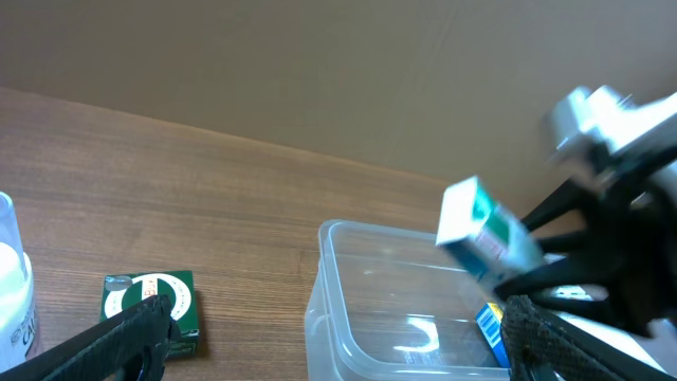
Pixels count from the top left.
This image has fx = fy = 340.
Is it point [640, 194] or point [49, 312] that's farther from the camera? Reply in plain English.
Looks like point [49, 312].
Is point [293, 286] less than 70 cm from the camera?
yes
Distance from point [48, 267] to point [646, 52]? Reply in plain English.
roughly 88.6 cm
